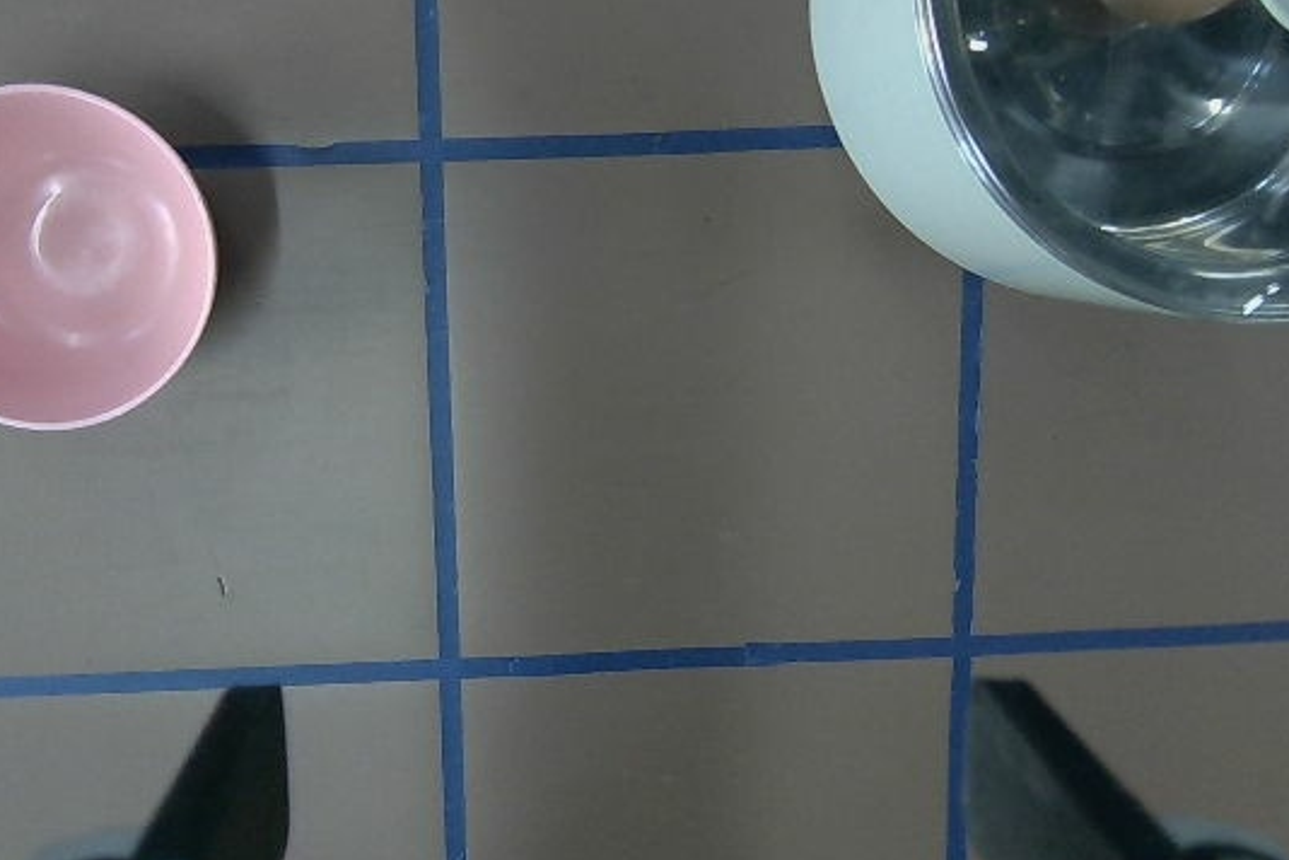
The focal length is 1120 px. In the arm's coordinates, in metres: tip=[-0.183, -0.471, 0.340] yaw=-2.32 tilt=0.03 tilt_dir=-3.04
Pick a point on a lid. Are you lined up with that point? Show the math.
Lid: at (1135, 141)
Going straight down, the gripper lands at: (546, 344)
Error right in the image ≈ 0.238 m
Error up in the image ≈ 0.085 m
Image right, in the arm's axes = (cos(yaw), sin(yaw)) = (cos(-2.32), sin(-2.32)) = (-0.681, -0.732)
Image up, in the arm's axes = (-sin(yaw), cos(yaw)) = (0.732, -0.681)
Move = error right * image right + error up * image up = 0.238 * (-0.681, -0.732) + 0.085 * (0.732, -0.681) = (-0.100, -0.232) m
Target = tip + move = (-0.183, -0.471) + (-0.100, -0.232) = (-0.283, -0.703) m
Distance to move = sqrt((-0.100)^2 + (-0.232)^2) = 0.253 m
Lined up (within 0.02 m)? 0.253 >= 0.02, so no
